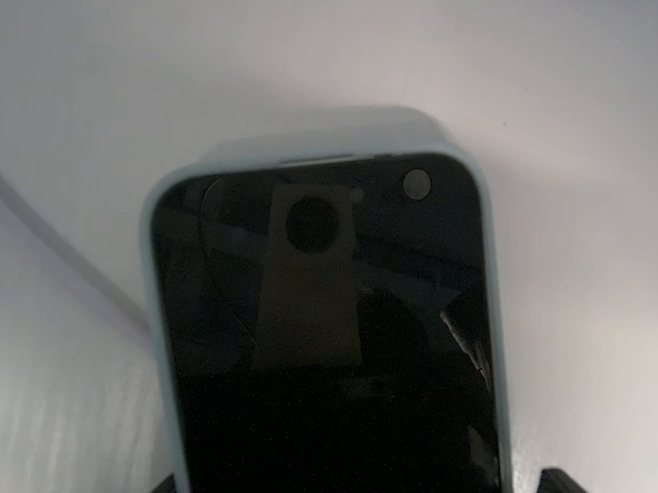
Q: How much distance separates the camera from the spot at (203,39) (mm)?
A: 88 millimetres
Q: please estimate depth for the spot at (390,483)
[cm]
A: 8.3 centimetres
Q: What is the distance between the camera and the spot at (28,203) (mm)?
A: 89 millimetres
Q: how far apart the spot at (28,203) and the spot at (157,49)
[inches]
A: 1.6 inches
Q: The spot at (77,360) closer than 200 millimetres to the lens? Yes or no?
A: Yes
